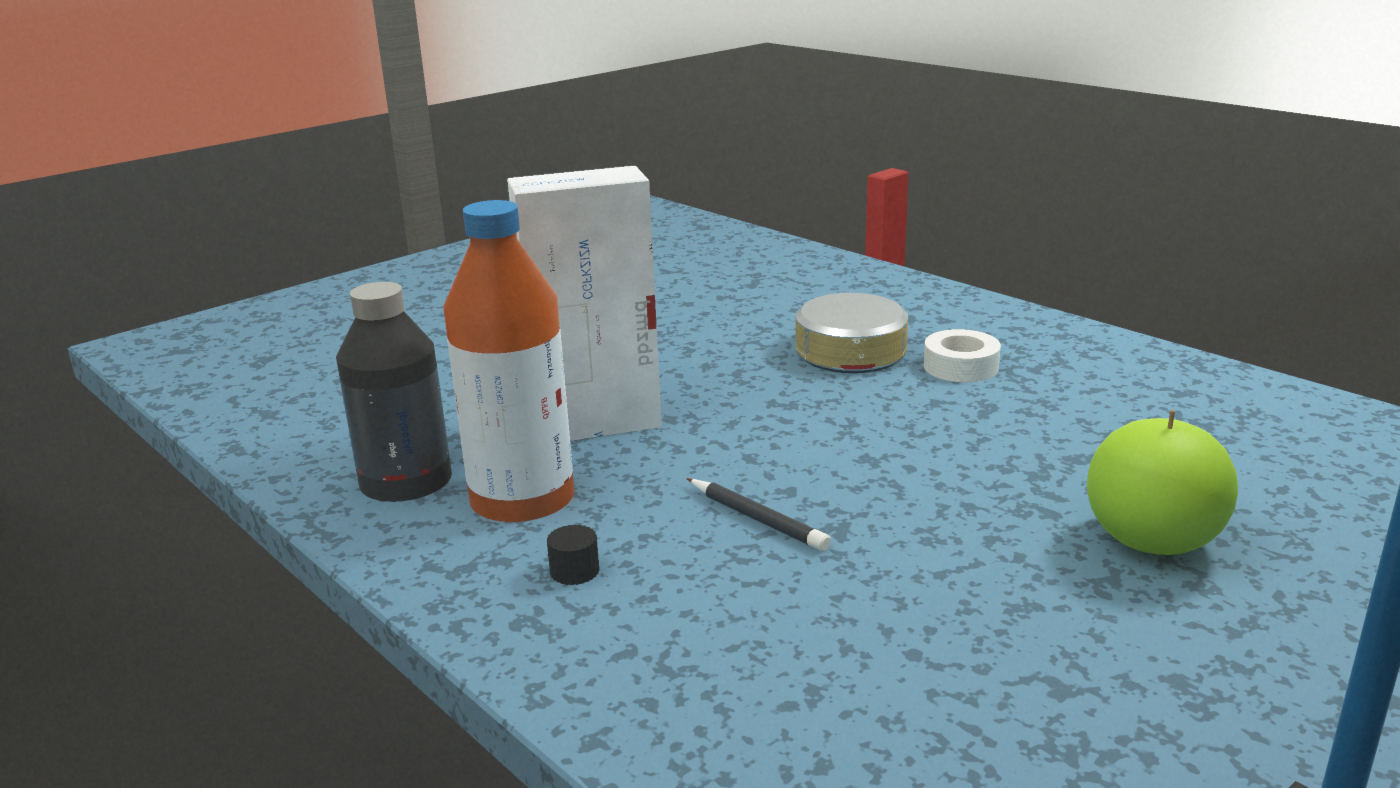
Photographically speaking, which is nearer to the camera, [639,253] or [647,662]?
[647,662]

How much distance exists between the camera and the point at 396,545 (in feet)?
2.223

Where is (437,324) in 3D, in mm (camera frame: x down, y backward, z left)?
(-59, -988, 221)

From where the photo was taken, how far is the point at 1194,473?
1.986 feet

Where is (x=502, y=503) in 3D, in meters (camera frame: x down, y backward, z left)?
(0.065, -0.692, 0.116)

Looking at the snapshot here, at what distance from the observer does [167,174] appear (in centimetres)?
437.7

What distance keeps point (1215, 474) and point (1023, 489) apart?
12.7 centimetres

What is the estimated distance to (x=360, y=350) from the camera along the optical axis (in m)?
0.688

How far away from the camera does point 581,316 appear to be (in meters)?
0.753

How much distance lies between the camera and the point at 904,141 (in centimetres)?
448.1

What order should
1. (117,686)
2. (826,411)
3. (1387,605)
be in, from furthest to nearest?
(117,686)
(826,411)
(1387,605)

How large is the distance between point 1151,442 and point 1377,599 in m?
0.240

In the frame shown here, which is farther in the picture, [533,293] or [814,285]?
[814,285]

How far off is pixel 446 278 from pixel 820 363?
0.401 meters

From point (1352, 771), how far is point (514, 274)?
0.452 metres

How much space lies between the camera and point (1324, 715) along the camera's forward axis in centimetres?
52.5

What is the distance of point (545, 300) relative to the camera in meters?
0.659
